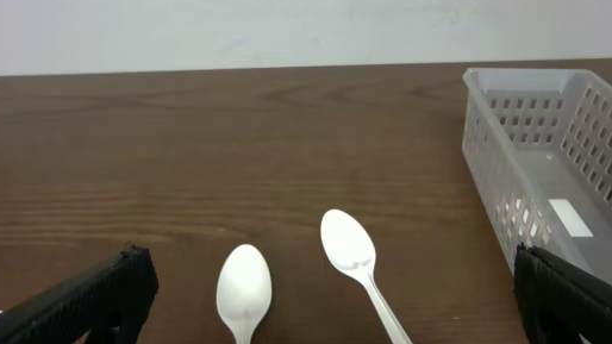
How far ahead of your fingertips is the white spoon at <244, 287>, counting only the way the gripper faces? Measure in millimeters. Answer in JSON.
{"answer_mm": 124}
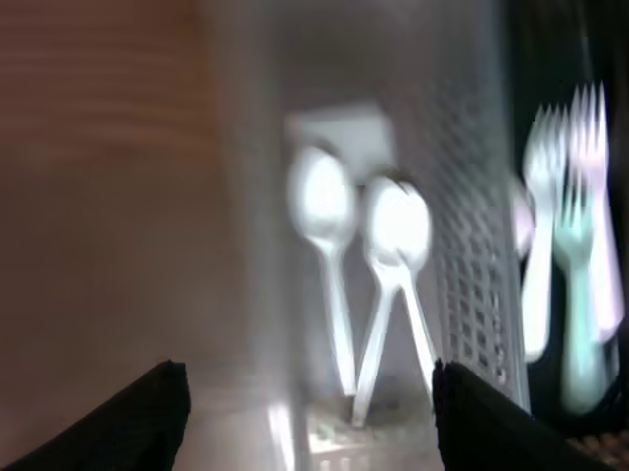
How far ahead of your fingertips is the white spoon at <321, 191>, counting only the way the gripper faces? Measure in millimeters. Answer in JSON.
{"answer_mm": 212}
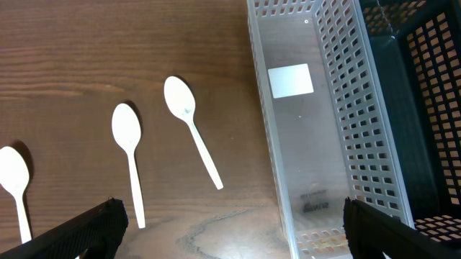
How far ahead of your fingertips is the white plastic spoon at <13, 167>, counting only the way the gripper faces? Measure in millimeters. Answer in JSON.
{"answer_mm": 183}
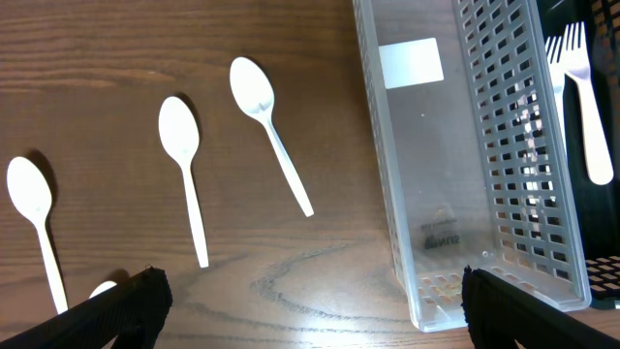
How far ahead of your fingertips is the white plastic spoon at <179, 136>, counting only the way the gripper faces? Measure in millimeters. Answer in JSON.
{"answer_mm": 224}
